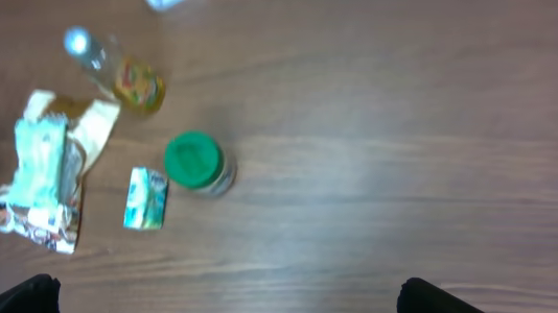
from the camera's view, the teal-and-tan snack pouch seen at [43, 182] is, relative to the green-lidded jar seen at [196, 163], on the left.
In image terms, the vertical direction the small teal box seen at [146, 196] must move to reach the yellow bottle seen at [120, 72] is up.
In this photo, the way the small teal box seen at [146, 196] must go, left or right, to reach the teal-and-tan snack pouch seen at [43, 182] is left.
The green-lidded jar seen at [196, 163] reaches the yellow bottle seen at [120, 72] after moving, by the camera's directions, 3.7 inches left, 4.3 inches up and 0.7 inches forward.
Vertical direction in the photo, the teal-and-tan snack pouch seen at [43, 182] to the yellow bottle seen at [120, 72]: up.
